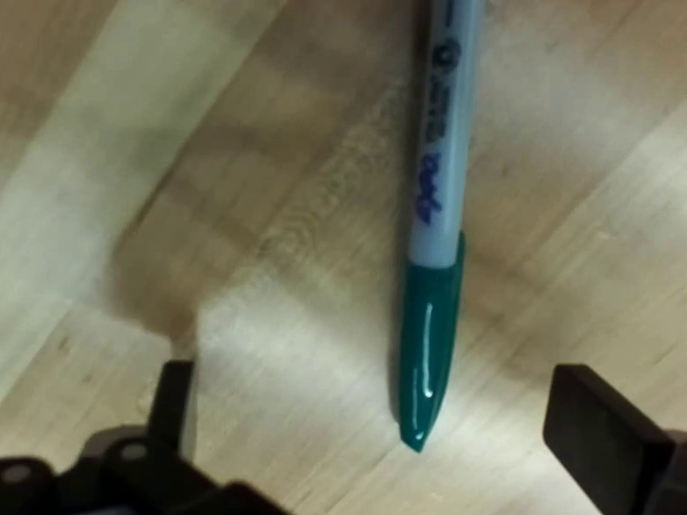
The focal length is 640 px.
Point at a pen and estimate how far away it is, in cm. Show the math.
Pixel: (438, 185)
Edge pixels: (409, 222), (461, 226)
Size in the image = √((461 - 409)² + (226 - 222)²) = 52 px
Actual size ≈ 1.1 cm
Distance = focal length × actual size / size in the image = 640 × 1.1 / 52 = 13.5 cm
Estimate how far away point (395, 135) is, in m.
0.138
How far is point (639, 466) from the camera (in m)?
0.125
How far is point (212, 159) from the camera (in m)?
0.140
